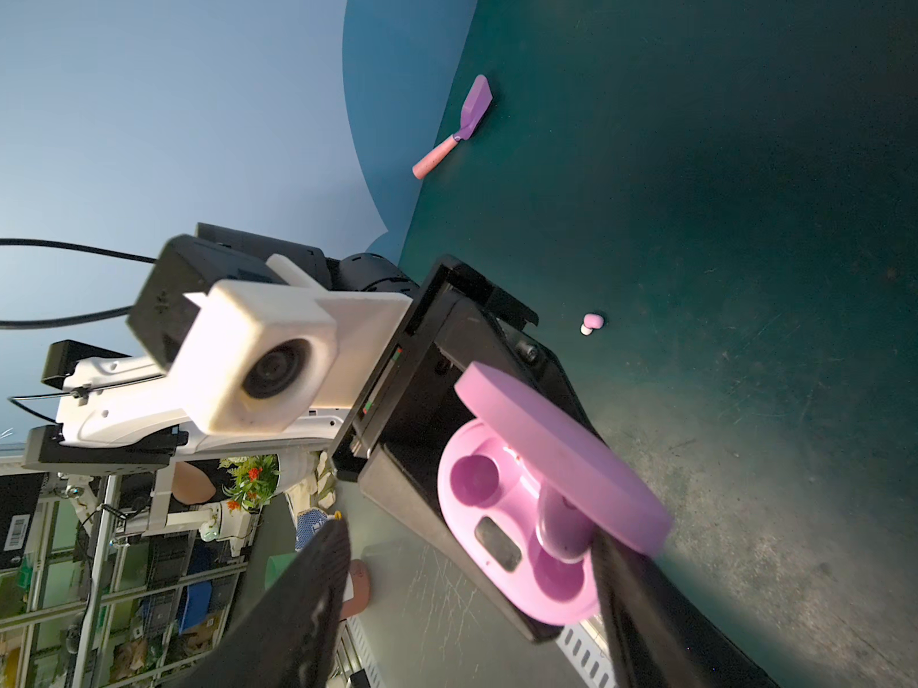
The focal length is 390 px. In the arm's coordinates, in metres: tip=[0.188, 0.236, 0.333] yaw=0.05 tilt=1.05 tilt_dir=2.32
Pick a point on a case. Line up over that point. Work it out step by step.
Case: at (509, 536)
Going straight down, the gripper lands at: (513, 521)
Offset right in the picture ≈ -0.002 m
Offset up in the picture ≈ -0.004 m
Picture right, in the arm's axes = (cos(yaw), sin(yaw)) = (cos(0.05), sin(0.05)) = (0.999, 0.050)
Picture up, in the arm's axes = (-sin(yaw), cos(yaw)) = (-0.050, 0.999)
Move = offset right × picture right + offset up × picture up = -0.002 × (0.999, 0.050) + (-0.004) × (-0.050, 0.999) = (-0.002, -0.004) m
Goal = tip + move = (0.188, 0.236) + (-0.002, -0.004) = (0.186, 0.232) m
Distance to move = √((-0.002)² + (-0.004)²) = 0.004 m
Lined up to begin with (within 0.02 m)? 0.004 < 0.02, so yes
